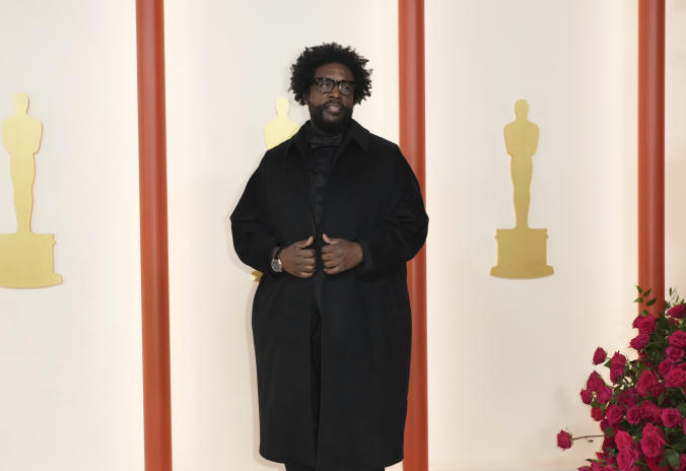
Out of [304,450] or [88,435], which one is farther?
[88,435]

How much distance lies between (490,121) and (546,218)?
48 cm

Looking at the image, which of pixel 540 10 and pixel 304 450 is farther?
pixel 540 10

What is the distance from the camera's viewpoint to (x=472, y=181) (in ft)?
11.6

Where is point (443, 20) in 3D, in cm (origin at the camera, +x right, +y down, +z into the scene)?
(42, -89, 353)

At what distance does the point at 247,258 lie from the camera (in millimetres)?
2721

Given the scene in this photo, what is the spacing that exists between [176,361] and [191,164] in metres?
0.80

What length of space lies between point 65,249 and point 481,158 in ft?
5.65

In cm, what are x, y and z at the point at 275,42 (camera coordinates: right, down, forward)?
(-27, -78, 344)

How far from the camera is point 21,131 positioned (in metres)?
3.33

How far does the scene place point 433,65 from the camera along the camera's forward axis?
3.52 metres

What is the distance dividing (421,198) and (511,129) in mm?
1014

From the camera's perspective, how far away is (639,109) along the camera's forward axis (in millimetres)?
3523

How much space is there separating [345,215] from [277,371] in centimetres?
52

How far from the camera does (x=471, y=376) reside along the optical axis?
354 cm

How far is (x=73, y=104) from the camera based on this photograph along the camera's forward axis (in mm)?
3377

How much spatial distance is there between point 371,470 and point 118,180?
62.7 inches

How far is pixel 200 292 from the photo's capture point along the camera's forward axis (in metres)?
3.43

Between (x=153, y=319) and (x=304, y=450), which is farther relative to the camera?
(x=153, y=319)

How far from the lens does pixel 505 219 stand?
3553 millimetres

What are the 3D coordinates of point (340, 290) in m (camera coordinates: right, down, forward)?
(-0.01, 0.17, 2.56)
